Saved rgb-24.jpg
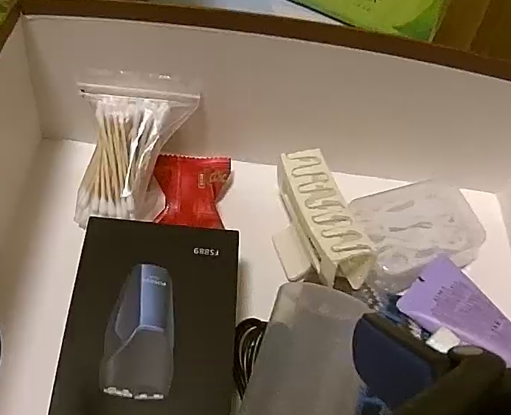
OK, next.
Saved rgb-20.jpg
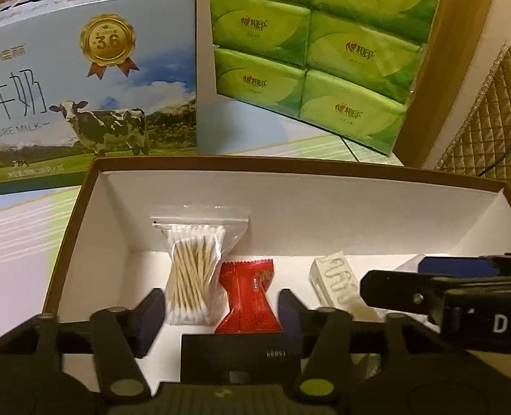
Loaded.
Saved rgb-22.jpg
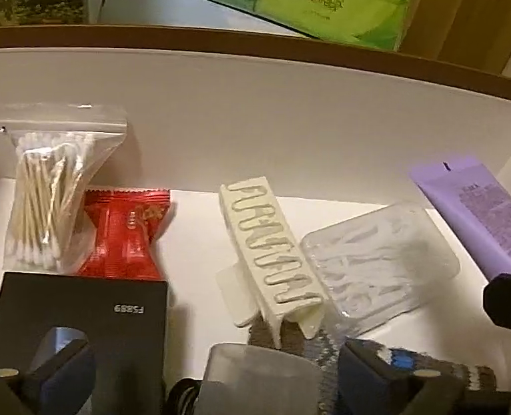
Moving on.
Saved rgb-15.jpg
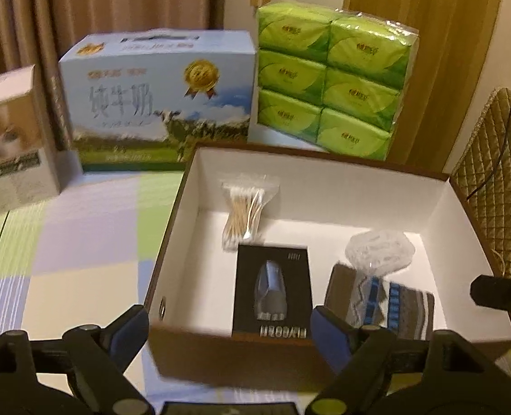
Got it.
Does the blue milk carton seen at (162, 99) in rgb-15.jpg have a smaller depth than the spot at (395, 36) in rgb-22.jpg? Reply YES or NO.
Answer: NO
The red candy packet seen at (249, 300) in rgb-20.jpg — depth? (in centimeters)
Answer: about 23.6 cm
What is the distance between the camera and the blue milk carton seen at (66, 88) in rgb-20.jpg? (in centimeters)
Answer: about 23.5 cm
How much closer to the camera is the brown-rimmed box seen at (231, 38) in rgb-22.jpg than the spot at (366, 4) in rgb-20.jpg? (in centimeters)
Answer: 5.2 cm
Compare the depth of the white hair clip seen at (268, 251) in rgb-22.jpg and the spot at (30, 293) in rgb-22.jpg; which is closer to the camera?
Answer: the spot at (30, 293) in rgb-22.jpg
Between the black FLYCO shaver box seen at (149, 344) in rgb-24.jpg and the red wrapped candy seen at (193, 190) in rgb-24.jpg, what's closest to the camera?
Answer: the black FLYCO shaver box
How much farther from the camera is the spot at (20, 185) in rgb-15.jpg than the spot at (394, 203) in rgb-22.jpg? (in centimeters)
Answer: 9.5 cm
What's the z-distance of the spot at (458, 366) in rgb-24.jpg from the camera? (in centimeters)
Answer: about 9.6 cm
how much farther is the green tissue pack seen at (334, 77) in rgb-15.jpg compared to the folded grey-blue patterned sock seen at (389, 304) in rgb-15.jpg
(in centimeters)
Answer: about 17.1 cm
